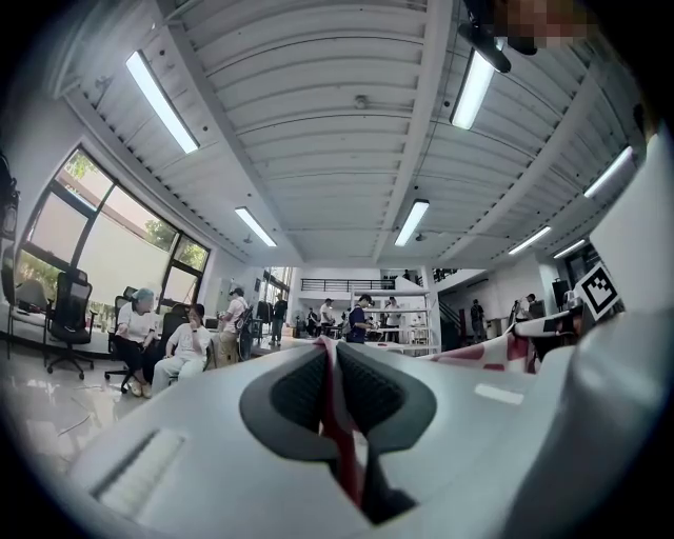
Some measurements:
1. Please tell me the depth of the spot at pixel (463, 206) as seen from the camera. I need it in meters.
2.135m
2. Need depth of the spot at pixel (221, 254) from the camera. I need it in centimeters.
362.7cm
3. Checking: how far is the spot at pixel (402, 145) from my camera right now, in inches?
56.0in
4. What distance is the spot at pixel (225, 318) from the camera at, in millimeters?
2266mm
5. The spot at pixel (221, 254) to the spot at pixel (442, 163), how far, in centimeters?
480.5cm
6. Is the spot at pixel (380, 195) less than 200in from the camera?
Yes
